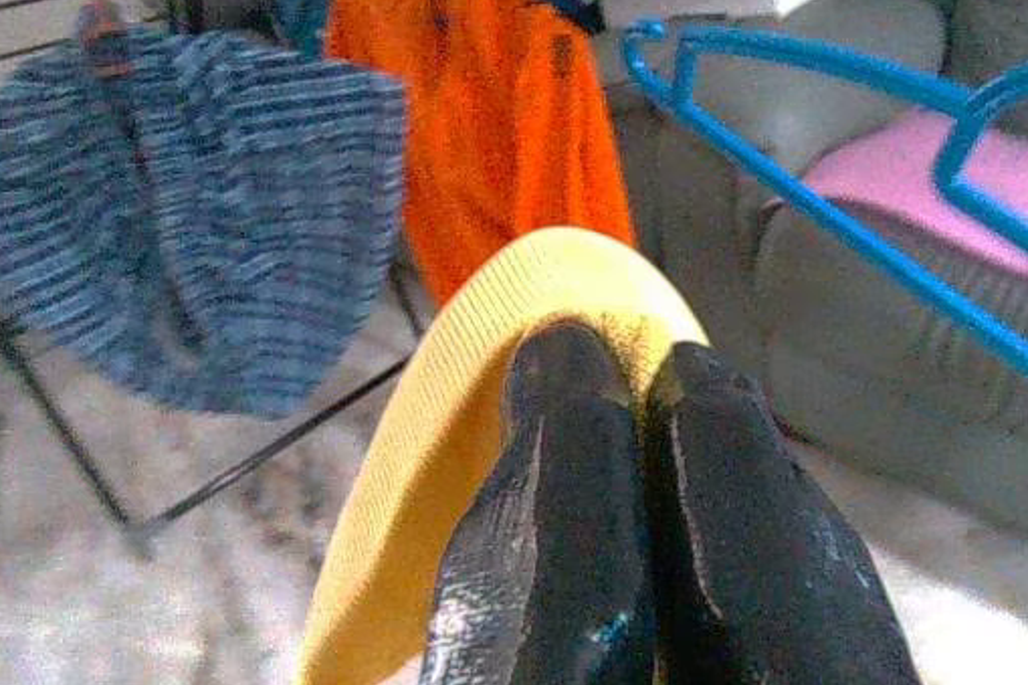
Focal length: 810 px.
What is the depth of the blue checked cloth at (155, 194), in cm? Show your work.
Physical size ≈ 29.9 cm
Opposite edges: (110, 377), (195, 36)
Size in pixels = sqrt((195 - 110)^2 + (377 - 36)^2) = 351 px
Distance = focal length * physical size / size in pixels = 810 * 29.9 / 351 = 69.0 cm
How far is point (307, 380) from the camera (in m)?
0.773
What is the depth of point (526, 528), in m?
0.062
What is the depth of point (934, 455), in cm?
95.6
